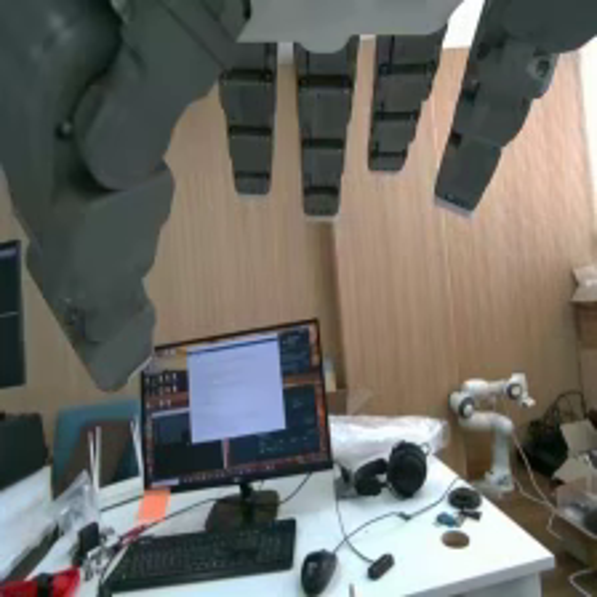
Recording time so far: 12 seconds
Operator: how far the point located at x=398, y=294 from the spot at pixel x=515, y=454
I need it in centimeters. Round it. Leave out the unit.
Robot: 136
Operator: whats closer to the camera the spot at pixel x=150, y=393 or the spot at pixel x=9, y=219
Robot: spot at pixel x=150, y=393
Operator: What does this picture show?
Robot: A dark robotic hand hangs over a white desk with a computer and accessories, with a white robot arm standing nearby against a wood-toned backdrop.
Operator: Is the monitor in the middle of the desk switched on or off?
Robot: The monitor is switched on.
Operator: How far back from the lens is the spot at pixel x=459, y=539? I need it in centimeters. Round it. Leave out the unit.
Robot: 80
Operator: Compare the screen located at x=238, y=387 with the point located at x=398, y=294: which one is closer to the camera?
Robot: screen
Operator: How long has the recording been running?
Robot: The recording has been running for 12 seconds.
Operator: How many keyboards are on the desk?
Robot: One keyboard
